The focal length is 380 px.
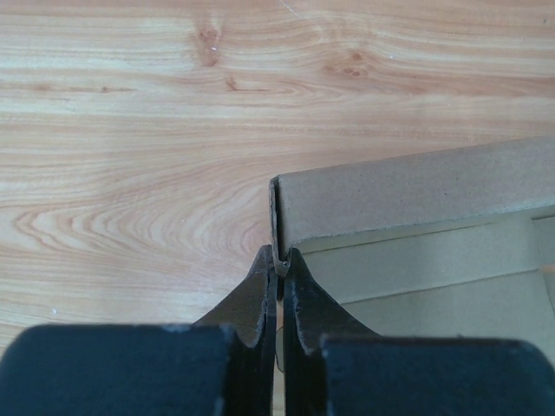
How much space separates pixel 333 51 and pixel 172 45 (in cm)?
9.9

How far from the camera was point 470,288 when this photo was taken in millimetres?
183

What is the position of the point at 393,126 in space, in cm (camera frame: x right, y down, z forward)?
(6.9, -4.9, 22.1)

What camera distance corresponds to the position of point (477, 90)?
225 mm

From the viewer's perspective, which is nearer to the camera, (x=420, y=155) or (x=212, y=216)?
(x=420, y=155)

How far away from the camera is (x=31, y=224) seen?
0.213 m

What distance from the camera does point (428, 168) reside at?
10.6 cm

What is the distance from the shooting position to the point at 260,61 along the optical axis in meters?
0.229

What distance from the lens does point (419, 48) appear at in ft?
0.755

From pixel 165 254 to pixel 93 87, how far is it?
11.2cm

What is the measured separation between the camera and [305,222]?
0.331 ft

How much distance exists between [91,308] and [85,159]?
0.279ft

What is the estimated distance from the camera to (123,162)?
219 millimetres

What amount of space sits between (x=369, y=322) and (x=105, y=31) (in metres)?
0.231

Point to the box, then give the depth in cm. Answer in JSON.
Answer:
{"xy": [447, 185], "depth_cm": 10.3}

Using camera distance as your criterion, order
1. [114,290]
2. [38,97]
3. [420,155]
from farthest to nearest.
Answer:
[38,97]
[114,290]
[420,155]

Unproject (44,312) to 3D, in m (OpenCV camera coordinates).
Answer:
(-0.127, 0.057, 0.204)

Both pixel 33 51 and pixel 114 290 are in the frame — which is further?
pixel 33 51
